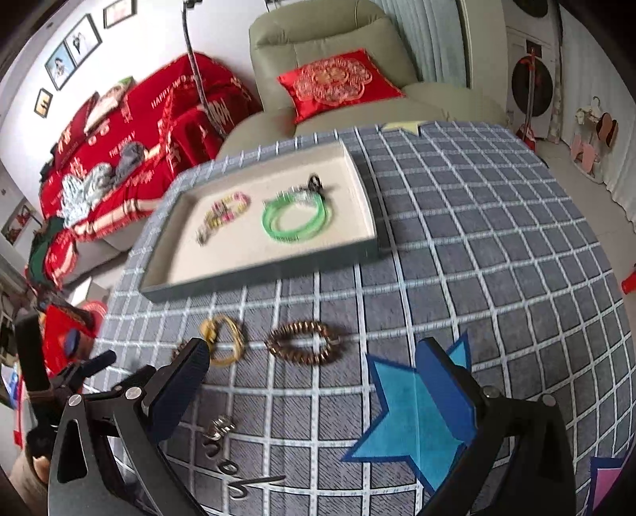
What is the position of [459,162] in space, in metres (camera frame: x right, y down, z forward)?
(0.217, -0.160, 0.285)

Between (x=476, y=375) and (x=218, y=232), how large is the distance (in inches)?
13.22

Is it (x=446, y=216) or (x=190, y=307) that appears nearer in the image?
(x=446, y=216)

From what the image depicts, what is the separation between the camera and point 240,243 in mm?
292

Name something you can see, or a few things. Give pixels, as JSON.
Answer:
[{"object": "brown beaded bracelet", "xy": [304, 343]}]

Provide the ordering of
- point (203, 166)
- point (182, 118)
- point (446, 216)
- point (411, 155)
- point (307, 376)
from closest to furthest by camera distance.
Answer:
point (307, 376) < point (446, 216) < point (411, 155) < point (203, 166) < point (182, 118)

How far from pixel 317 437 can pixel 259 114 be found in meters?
1.012

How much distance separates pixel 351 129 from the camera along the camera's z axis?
410mm

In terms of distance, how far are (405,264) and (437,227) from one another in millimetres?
62

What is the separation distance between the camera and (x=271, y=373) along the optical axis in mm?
194

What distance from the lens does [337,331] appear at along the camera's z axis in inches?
7.92

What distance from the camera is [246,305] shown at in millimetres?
241

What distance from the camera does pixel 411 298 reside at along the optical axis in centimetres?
19.9

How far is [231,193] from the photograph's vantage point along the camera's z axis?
14.59 inches

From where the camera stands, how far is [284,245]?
0.271 m

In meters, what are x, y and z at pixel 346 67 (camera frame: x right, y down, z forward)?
(0.138, -0.804, 0.708)

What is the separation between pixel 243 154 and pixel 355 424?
507 millimetres

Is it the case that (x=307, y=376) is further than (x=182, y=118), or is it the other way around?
(x=182, y=118)
